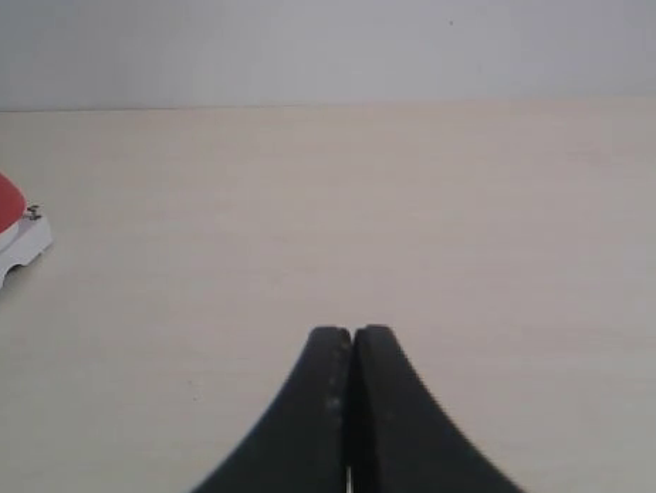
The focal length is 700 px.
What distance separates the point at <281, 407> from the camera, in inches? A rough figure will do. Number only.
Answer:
4
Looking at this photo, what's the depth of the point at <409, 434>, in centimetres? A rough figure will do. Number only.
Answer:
8
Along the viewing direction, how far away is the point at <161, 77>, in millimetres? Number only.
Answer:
675
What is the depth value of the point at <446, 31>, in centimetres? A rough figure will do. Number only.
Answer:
63
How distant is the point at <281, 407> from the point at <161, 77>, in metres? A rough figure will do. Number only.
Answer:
0.63
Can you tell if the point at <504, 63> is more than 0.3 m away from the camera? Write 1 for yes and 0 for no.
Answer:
1
